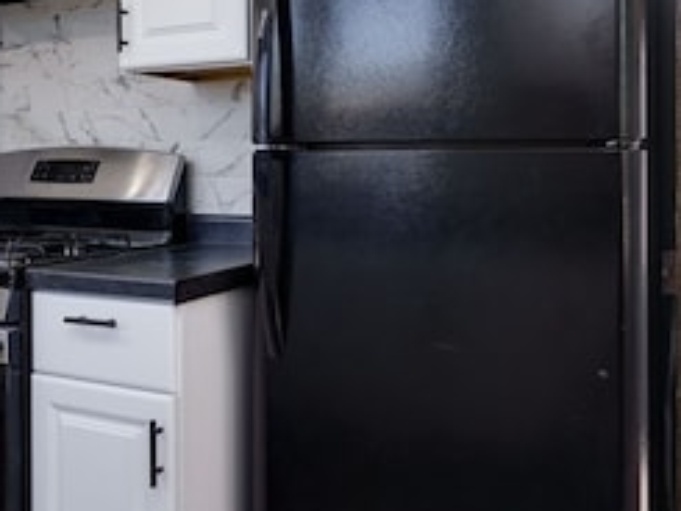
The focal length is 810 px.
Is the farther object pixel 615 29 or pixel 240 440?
pixel 240 440

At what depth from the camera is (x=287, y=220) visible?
164 centimetres

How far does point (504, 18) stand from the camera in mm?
1427

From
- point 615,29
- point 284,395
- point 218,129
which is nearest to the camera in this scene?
point 615,29

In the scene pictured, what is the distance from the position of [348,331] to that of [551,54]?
65 centimetres

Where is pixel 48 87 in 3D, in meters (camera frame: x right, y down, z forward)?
(-0.94, -0.54, 2.49)

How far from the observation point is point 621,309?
1.40 m

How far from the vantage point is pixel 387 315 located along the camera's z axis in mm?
1572

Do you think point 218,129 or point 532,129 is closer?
point 532,129

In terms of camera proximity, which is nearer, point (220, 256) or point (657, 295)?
point (657, 295)

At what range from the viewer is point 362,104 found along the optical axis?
5.12ft

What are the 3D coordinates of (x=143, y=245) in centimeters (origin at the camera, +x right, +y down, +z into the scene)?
(-54, -3, 219)

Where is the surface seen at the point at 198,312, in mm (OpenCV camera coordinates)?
(-289, 109, 1638)

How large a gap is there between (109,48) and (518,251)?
58.9 inches

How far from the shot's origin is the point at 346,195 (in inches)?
62.4

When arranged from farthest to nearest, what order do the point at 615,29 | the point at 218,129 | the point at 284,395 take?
the point at 218,129 → the point at 284,395 → the point at 615,29

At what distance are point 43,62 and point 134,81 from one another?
38 centimetres

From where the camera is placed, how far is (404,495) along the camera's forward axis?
5.23 ft

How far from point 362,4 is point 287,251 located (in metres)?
0.52

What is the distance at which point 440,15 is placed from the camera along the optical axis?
1477 mm

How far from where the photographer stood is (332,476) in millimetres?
1661

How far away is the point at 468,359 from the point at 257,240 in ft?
1.61

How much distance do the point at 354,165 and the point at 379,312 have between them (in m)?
0.29
